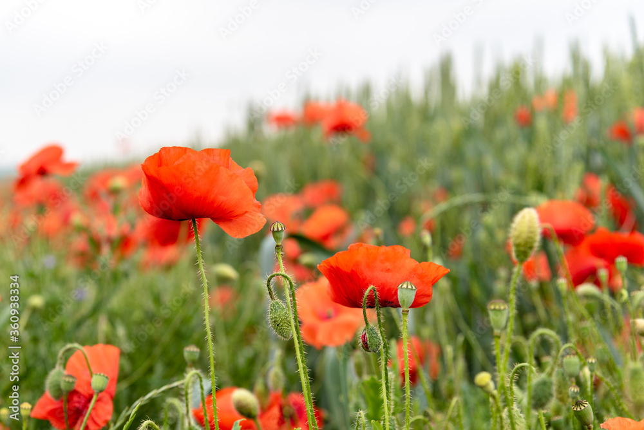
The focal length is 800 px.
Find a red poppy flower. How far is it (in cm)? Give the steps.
Location: (378, 274)
Edges: (317, 268), (444, 275)
Span in pixels = √((444 - 317)² + (275 - 268)²) = 127 px
Actual span ≈ 6.7 cm
Distance = focal length · actual span / span in pixels = 800 · 6.7 / 127 = 42.2 cm
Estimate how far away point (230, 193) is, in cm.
43.4
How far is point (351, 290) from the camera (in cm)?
43.5
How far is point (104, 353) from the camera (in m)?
0.511
